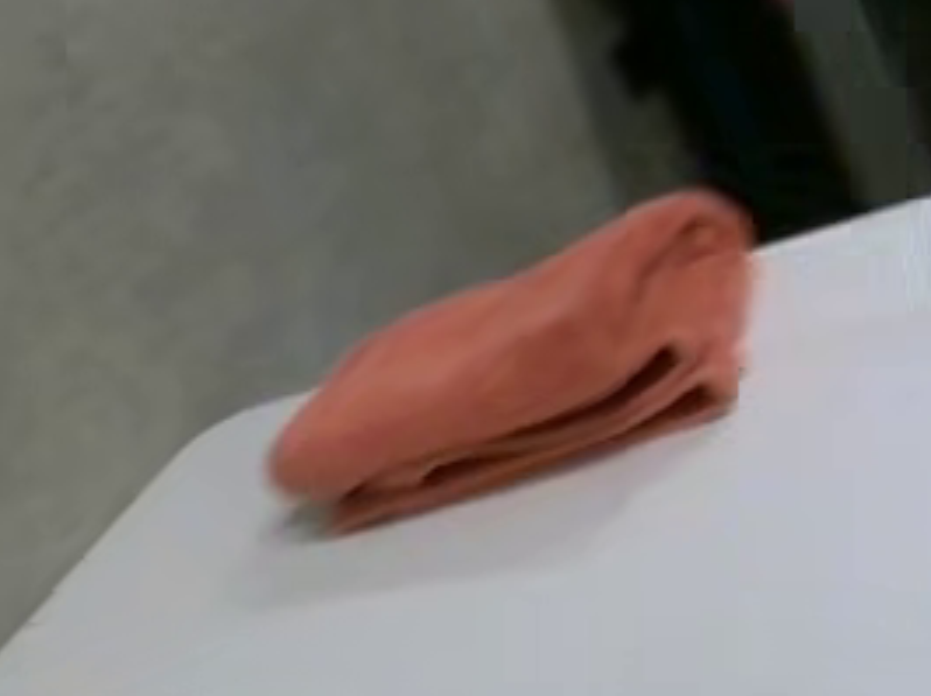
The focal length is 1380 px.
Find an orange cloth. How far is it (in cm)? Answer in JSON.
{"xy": [523, 365], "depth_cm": 59.1}
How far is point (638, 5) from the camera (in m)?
1.91
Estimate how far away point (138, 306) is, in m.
0.96
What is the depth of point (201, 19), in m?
1.12
